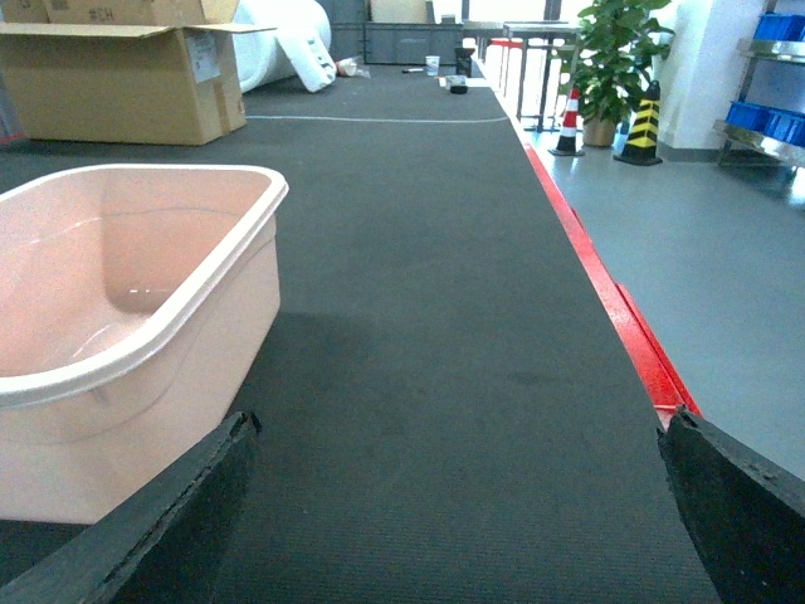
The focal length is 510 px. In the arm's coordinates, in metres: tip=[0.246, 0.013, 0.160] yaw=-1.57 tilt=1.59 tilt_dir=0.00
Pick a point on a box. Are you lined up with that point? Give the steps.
Box: pixel (152, 339)
Spot straight below the gripper: below the picture
Offset right in the picture: about -0.138 m
Offset up in the picture: about 0.130 m
Picture right, in the arm's axes = (cos(yaw), sin(yaw)) = (cos(-1.57), sin(-1.57)) = (0.001, -1.000)
Picture up, in the arm's axes = (-sin(yaw), cos(yaw)) = (1.000, 0.001)
Move = offset right * picture right + offset up * picture up = -0.138 * (0.001, -1.000) + 0.130 * (1.000, 0.001) = (0.130, 0.138) m
New position = tip + move = (0.246, 0.013) + (0.130, 0.138) = (0.376, 0.151) m
Length of the move = sqrt(0.130^2 + 0.138^2) = 0.190 m
Lined up (within 0.02 m)? 0.190 >= 0.02, so no
